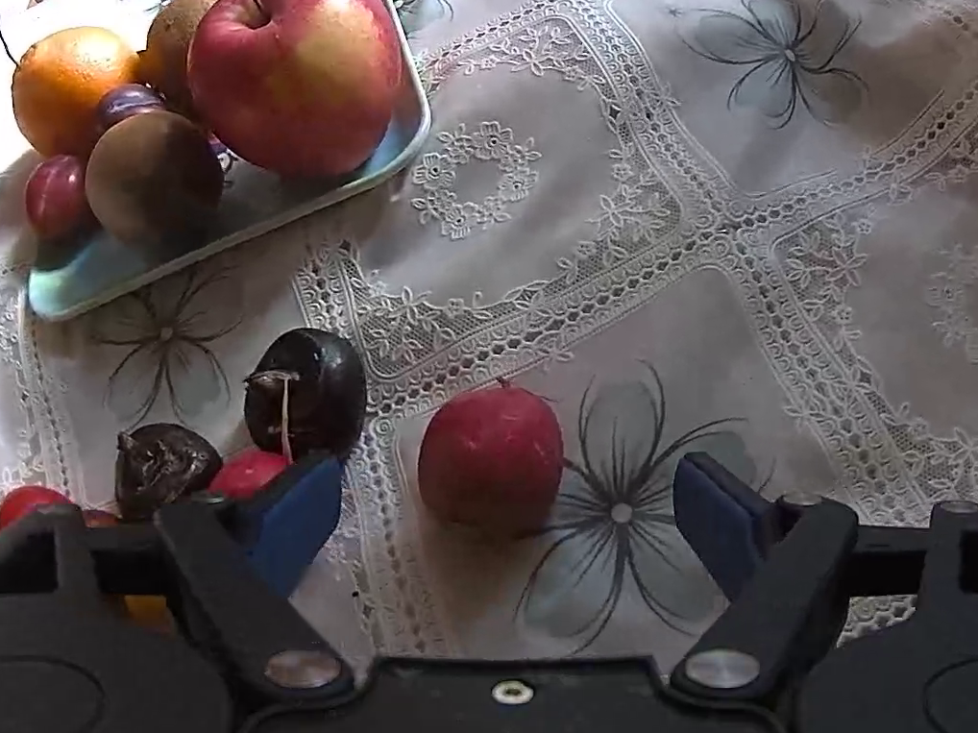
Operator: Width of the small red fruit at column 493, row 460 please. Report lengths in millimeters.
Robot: 38 mm.
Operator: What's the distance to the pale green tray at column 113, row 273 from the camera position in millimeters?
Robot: 261 mm.
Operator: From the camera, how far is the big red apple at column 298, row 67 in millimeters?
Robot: 208 mm.
